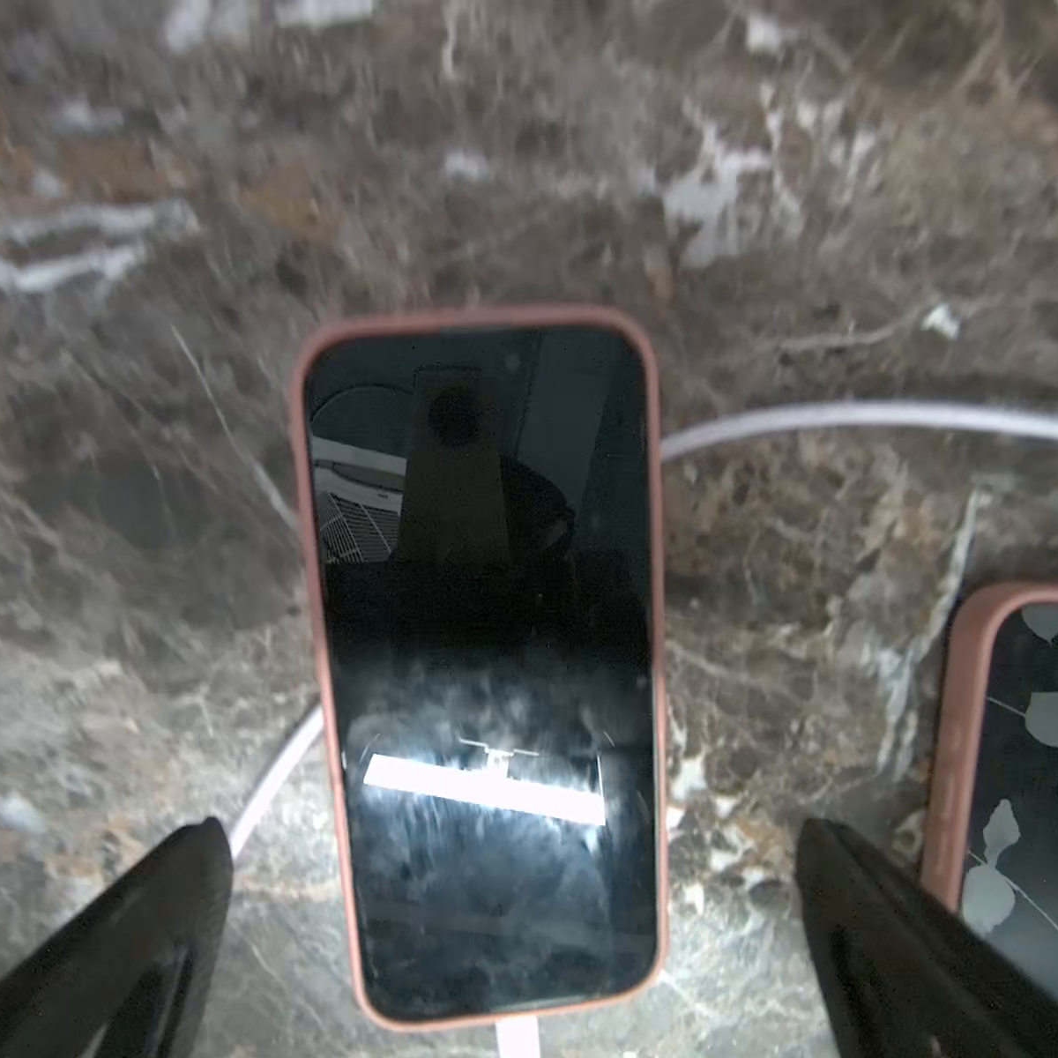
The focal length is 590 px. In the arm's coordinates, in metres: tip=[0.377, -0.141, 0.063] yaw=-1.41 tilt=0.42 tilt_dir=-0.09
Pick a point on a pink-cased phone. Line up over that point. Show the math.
Pink-cased phone: at (484, 660)
Where the gripper would land: (491, 742)
Offset right in the image ≈ -0.001 m
Offset up in the image ≈ 0.017 m
Image right, in the arm's axes = (cos(yaw), sin(yaw)) = (cos(-1.41), sin(-1.41)) = (0.160, -0.987)
Image up, in the arm's axes = (-sin(yaw), cos(yaw)) = (0.987, 0.160)
Move = offset right * image right + offset up * image up = -0.001 * (0.160, -0.987) + 0.017 * (0.987, 0.160) = (0.017, 0.004) m
Goal = tip + move = (0.377, -0.141) + (0.017, 0.004) = (0.394, -0.137) m
Distance to move = sqrt(0.017^2 + 0.004^2) = 0.017 m
Lined up before the move (within 0.02 m)? 0.017 < 0.02, so yes
